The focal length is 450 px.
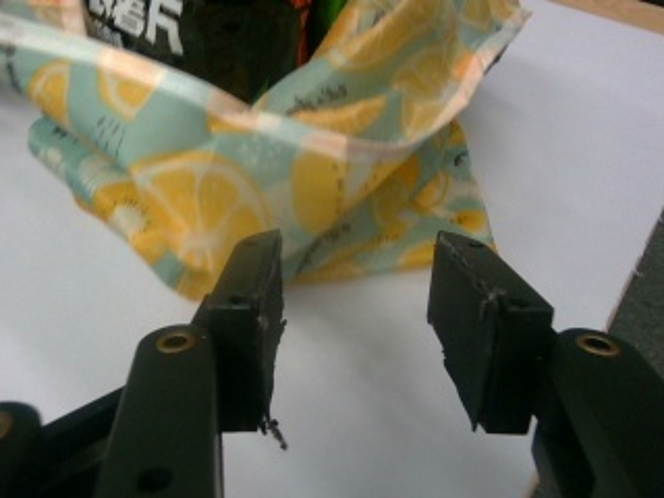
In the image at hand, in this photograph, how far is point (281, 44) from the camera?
0.176 meters

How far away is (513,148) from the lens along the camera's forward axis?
28.6 centimetres

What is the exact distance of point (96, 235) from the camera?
0.251 meters

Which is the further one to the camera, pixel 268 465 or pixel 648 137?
pixel 648 137

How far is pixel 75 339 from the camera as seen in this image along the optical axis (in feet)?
0.707

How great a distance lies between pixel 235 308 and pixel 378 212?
160 millimetres

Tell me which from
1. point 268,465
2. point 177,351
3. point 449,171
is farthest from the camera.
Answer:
point 449,171

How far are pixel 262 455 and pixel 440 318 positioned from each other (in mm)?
125

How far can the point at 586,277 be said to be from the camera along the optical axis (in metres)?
0.233

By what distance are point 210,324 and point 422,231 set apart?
169 millimetres

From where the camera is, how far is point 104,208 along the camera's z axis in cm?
20.6

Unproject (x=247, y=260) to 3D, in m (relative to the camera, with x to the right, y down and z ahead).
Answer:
(-0.018, 0.002, 0.096)

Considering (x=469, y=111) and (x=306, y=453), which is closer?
(x=306, y=453)

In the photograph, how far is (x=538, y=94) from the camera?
1.041 feet

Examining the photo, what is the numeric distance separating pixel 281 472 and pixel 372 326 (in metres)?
0.077

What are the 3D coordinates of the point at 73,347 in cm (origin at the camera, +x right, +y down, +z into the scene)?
(-12.6, 4.8, 21.3)

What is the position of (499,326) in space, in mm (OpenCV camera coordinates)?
(27, 13, 75)

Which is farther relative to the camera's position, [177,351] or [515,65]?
[515,65]

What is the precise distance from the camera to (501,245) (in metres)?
0.244

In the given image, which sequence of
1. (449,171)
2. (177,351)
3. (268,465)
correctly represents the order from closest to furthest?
(177,351)
(268,465)
(449,171)

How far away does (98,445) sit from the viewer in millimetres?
65

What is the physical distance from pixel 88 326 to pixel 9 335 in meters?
0.039

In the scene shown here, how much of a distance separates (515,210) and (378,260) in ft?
0.295
